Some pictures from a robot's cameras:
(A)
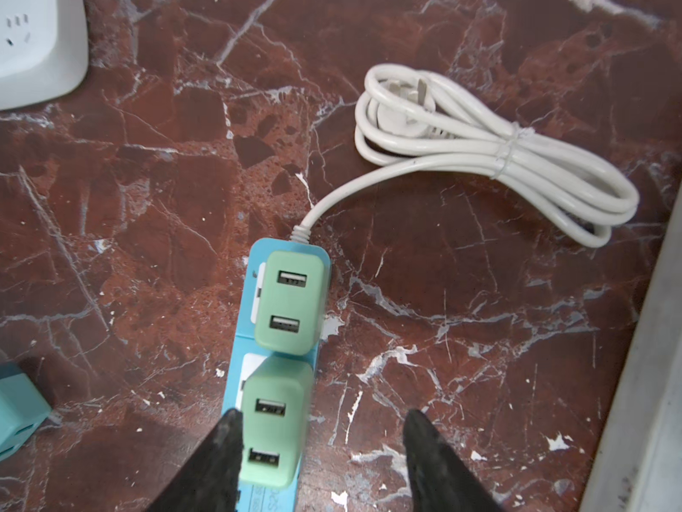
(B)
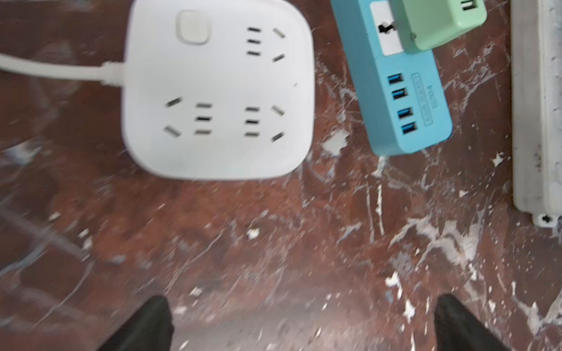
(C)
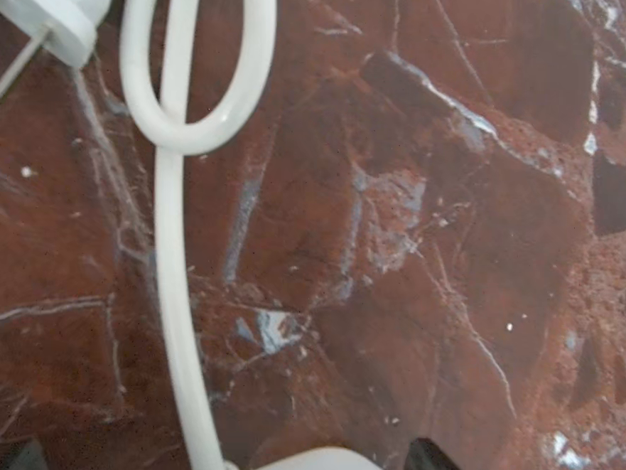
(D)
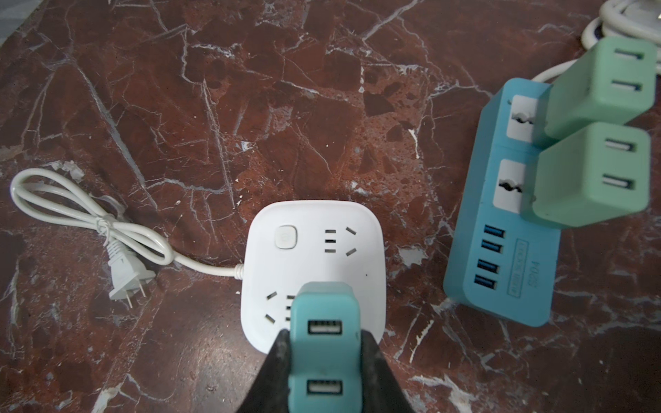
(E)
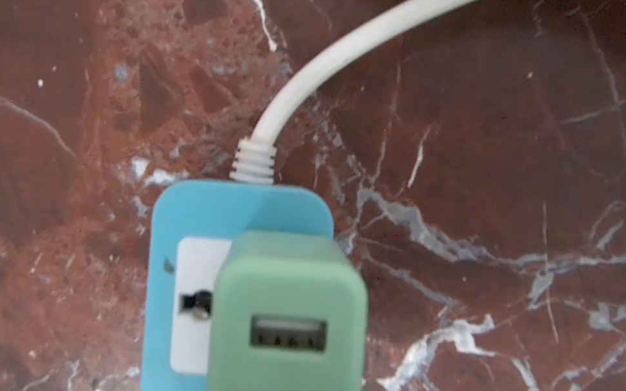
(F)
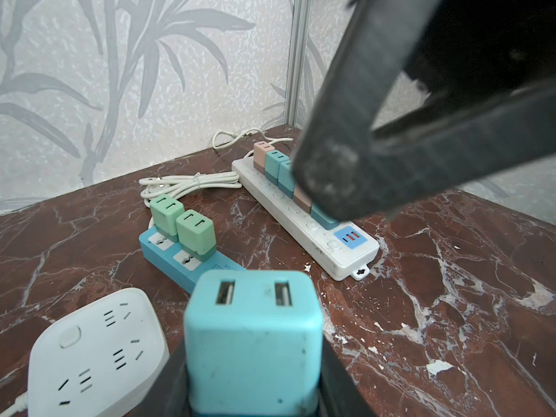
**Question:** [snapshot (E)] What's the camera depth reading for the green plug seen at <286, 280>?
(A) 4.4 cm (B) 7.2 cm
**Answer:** B

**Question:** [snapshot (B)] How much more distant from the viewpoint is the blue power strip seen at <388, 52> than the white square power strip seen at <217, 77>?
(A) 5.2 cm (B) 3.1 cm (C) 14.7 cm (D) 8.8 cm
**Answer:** B

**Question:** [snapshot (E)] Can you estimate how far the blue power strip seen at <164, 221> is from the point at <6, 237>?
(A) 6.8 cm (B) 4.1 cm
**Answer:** A

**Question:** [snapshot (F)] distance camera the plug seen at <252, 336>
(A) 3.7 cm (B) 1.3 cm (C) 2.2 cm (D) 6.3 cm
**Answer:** D

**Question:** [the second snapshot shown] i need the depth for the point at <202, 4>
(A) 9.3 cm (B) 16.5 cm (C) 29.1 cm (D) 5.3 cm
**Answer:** B

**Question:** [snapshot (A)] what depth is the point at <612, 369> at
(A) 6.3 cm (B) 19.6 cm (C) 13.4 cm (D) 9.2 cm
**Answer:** B

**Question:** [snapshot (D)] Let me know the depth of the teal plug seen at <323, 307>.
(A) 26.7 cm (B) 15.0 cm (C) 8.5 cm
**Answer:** C

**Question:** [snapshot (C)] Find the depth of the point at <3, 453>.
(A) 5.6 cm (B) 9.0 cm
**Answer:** B

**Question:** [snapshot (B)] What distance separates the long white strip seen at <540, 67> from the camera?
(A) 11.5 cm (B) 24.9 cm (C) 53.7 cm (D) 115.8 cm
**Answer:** B

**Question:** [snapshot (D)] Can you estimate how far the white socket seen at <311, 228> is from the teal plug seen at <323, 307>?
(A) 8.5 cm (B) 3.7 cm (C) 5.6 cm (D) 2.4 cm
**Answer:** A

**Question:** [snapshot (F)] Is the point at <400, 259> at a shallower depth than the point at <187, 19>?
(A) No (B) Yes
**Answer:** B

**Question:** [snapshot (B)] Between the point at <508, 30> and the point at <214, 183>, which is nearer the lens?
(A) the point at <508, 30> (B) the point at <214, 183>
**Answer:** B

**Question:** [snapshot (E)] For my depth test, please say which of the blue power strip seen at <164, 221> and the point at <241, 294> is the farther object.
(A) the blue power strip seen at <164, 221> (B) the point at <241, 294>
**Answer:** A

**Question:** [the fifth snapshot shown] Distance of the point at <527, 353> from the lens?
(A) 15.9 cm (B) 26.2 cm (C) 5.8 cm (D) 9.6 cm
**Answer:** A

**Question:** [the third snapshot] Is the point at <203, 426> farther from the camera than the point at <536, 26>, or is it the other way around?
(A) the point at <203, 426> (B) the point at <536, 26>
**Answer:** B

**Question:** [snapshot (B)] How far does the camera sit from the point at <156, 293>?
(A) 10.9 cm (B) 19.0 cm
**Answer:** B

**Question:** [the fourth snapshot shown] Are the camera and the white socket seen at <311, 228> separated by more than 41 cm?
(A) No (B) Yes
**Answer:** A

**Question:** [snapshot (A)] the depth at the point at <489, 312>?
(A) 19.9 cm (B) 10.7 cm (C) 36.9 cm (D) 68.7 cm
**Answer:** A

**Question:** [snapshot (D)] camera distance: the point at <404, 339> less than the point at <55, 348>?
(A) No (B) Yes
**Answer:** B

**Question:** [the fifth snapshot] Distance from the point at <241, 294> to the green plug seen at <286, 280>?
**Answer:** 0.8 cm

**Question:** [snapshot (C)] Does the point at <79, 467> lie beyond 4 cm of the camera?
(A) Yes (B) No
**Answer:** A

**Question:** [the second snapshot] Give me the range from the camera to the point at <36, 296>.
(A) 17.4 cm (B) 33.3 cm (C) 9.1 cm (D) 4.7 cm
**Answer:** A

